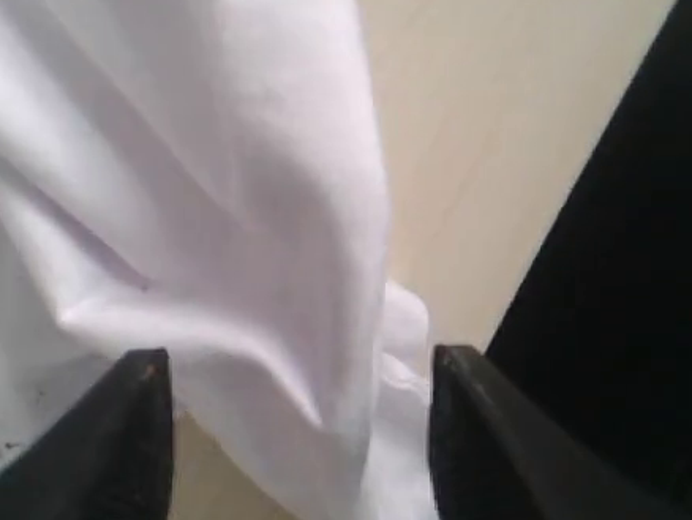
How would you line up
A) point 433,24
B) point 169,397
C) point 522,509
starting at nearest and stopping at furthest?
point 522,509, point 169,397, point 433,24

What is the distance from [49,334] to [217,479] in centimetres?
6.6

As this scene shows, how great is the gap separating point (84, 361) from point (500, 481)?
13.5 cm

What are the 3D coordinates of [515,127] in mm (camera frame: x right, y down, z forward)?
(45, -36, 210)

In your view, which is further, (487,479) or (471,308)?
(471,308)

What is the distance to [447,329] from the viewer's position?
0.227 m

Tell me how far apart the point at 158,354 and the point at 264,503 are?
0.431 feet

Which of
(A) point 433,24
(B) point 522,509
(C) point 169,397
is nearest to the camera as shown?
(B) point 522,509

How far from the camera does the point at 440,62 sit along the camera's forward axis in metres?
0.198

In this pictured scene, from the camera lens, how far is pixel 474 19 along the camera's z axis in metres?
0.197

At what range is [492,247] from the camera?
222mm

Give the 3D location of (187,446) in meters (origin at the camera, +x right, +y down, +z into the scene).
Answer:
(-0.044, 0.052, 0.219)

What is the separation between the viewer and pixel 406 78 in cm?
19.7

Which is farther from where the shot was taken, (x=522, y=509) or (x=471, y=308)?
(x=471, y=308)

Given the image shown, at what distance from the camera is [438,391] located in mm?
115

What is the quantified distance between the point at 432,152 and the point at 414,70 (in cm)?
2.3

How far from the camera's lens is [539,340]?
0.243m

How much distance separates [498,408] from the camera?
3.85 inches

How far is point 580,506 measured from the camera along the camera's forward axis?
0.257 feet

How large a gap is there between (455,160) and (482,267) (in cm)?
3.3

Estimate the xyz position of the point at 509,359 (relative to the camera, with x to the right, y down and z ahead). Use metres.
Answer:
(0.049, 0.030, 0.242)

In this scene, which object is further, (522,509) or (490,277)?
(490,277)

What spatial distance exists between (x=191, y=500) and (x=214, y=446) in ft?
0.058
